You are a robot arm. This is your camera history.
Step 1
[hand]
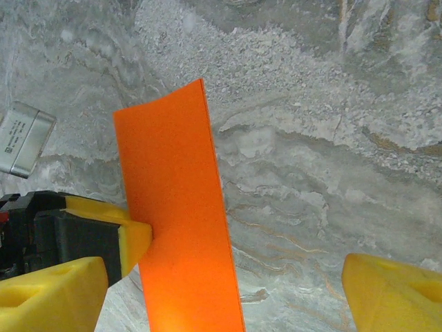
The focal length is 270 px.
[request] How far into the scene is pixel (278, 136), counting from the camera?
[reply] ~14 cm
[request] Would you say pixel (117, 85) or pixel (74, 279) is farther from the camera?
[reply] pixel (117, 85)
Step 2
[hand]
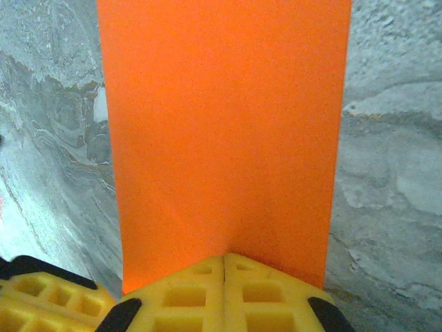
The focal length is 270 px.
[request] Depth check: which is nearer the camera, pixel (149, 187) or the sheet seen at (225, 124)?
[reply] the sheet seen at (225, 124)
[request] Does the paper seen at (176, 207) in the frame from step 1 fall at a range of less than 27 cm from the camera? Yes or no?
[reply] yes
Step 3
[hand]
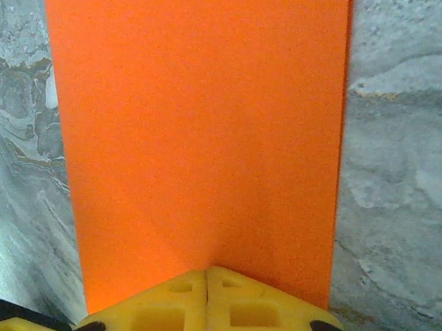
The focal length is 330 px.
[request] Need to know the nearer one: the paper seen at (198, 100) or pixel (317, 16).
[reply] pixel (317, 16)
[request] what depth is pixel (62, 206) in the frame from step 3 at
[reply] ~14 cm
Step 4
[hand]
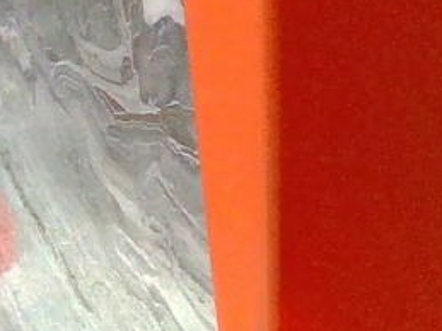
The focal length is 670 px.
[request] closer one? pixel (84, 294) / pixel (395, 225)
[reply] pixel (395, 225)
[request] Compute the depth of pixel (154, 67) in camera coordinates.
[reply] ~17 cm
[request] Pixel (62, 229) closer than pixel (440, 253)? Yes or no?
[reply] no
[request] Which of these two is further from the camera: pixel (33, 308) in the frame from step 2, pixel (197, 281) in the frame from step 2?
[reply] pixel (33, 308) in the frame from step 2
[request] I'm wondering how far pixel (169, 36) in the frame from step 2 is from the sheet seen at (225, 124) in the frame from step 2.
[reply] ~4 cm
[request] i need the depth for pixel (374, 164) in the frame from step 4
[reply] ~10 cm
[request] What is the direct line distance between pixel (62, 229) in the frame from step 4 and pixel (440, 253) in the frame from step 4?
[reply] ~22 cm
